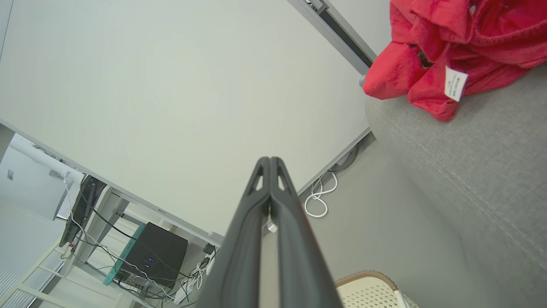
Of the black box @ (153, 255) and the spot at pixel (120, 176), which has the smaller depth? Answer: The spot at pixel (120, 176)
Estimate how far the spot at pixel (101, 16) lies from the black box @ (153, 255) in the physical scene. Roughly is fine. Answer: 77 inches
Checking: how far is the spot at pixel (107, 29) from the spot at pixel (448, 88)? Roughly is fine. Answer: 34 inches
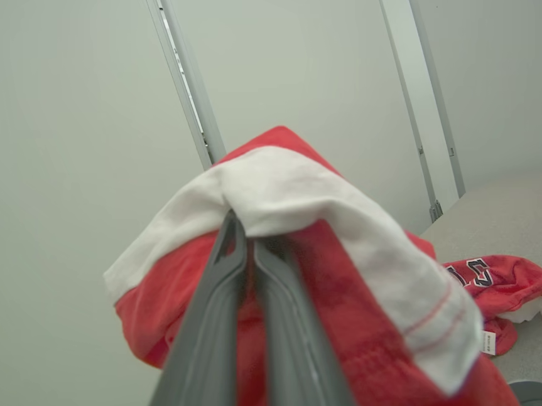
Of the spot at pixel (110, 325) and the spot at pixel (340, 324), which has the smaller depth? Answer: The spot at pixel (340, 324)
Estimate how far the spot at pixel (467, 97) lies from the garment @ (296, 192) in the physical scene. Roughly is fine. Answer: 58 inches
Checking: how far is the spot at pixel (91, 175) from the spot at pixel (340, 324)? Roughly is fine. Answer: 24 inches
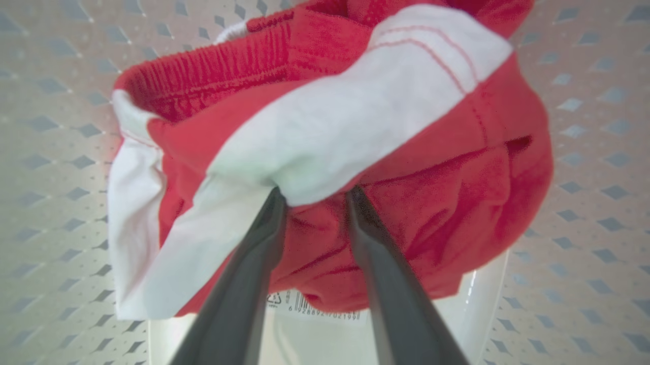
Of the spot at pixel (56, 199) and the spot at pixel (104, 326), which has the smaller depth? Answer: The spot at pixel (56, 199)
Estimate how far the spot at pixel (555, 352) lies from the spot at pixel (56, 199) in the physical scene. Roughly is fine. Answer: 9 inches
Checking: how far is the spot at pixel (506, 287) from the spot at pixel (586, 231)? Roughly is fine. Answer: 2 inches
